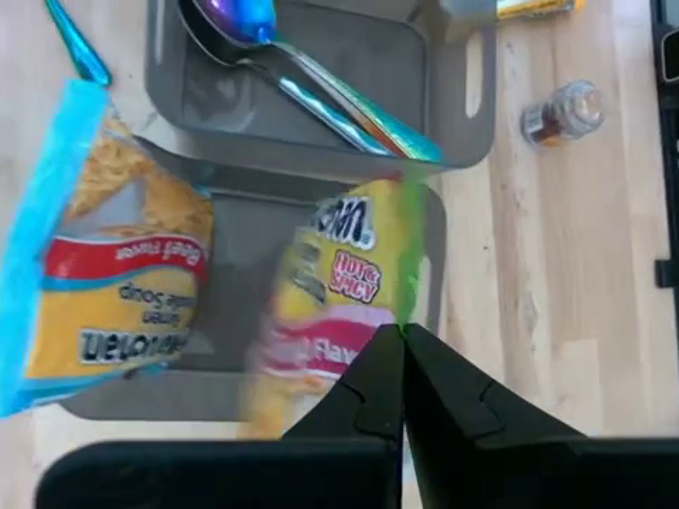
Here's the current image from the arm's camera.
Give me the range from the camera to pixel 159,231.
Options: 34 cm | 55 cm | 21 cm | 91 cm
21 cm
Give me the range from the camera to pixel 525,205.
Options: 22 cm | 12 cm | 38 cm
38 cm
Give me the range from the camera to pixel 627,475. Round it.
3 cm
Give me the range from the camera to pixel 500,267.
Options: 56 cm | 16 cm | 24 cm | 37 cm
37 cm
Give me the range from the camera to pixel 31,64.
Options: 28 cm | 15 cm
28 cm
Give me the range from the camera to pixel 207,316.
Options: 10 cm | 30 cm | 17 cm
30 cm
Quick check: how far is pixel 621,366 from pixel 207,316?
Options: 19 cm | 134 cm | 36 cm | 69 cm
36 cm
